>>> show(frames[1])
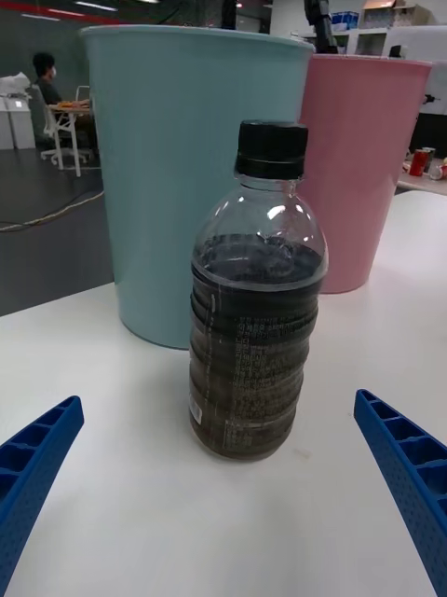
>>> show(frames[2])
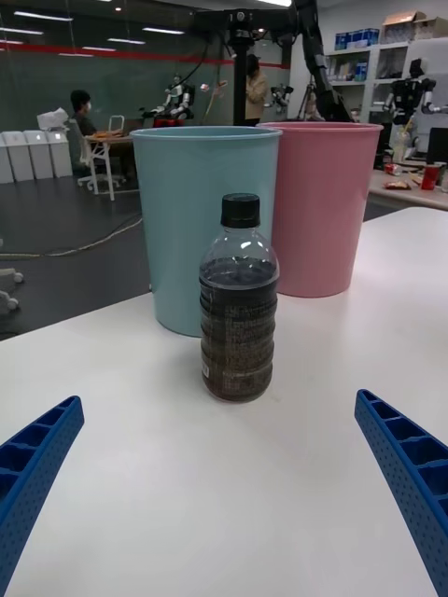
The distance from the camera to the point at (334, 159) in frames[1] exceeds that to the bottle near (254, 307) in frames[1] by seventeen centimetres.
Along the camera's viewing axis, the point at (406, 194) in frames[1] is eighty-three centimetres out.
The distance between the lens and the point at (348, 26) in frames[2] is six hundred forty centimetres.
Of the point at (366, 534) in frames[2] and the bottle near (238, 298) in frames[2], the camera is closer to the point at (366, 534) in frames[2].
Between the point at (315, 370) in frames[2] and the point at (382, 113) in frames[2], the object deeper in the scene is the point at (382, 113) in frames[2].
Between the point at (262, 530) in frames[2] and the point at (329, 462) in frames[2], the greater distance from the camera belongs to the point at (329, 462) in frames[2].
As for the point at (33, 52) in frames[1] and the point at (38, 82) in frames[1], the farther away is the point at (33, 52) in frames[1].
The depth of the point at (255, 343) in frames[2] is thirty-one centimetres.
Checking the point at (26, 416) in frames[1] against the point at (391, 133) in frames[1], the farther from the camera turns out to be the point at (391, 133) in frames[1].
